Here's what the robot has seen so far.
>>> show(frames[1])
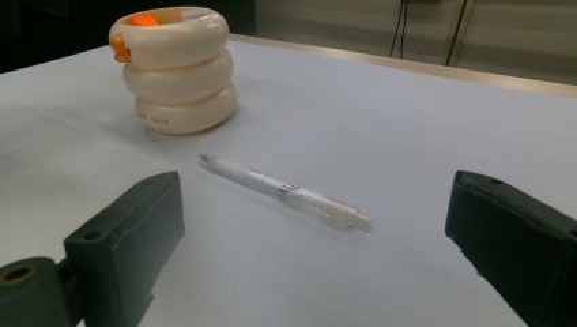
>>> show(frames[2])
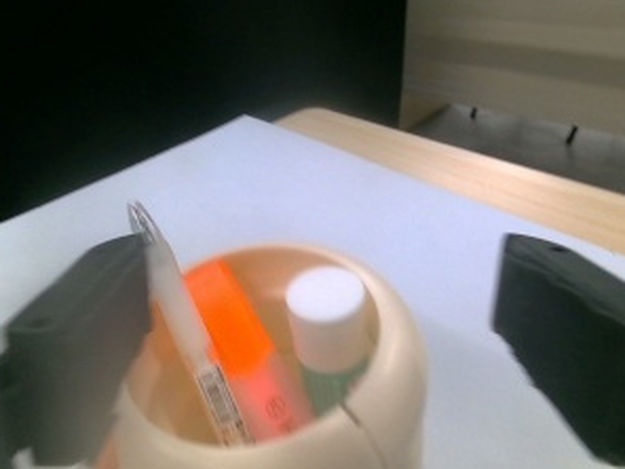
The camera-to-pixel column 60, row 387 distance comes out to 0.062m.
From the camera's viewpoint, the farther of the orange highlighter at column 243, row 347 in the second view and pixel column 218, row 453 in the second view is the orange highlighter at column 243, row 347 in the second view.
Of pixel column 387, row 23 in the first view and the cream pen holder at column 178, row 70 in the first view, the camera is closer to the cream pen holder at column 178, row 70 in the first view.
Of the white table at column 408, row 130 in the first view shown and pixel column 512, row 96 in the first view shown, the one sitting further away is pixel column 512, row 96 in the first view shown.
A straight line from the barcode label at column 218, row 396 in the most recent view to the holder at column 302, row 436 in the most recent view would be 0.050m long.
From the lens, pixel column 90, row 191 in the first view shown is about 0.227m away.
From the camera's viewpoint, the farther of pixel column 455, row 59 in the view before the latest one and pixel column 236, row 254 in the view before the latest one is pixel column 455, row 59 in the view before the latest one.
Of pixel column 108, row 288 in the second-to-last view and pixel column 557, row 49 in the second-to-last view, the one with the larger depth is pixel column 557, row 49 in the second-to-last view.
